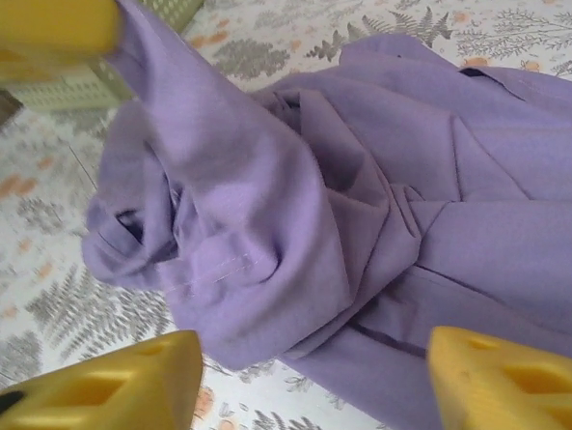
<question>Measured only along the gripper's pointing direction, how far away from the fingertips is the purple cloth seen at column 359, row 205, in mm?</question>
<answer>Only counting the approach direction, the purple cloth seen at column 359, row 205 is forward of the fingertip plane by 125 mm.</answer>
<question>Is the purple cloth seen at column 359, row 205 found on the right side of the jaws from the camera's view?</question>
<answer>yes</answer>
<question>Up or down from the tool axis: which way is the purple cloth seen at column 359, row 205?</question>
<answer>To aim directly at the purple cloth seen at column 359, row 205, the end effector must shift, in its own frame, down.</answer>
